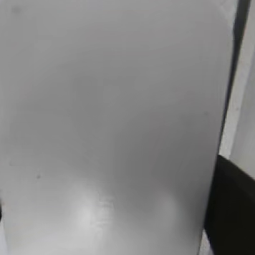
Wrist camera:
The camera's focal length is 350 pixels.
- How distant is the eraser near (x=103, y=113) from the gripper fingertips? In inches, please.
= 1.4
